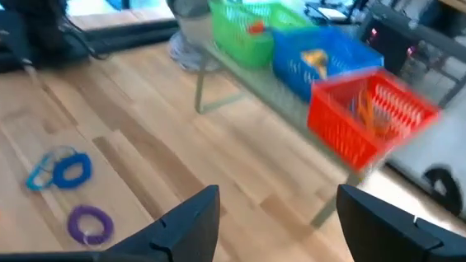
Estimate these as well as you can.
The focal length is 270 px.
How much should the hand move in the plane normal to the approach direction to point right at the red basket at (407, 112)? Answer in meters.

0.197 to the right and 0.028 down

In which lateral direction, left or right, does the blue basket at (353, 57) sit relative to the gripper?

right

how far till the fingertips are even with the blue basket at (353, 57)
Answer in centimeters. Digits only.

37.8

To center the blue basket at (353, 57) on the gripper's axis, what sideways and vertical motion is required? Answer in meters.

0.148 to the right and 0.041 up

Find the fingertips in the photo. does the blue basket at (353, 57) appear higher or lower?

higher

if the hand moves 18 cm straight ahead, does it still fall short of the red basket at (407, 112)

yes

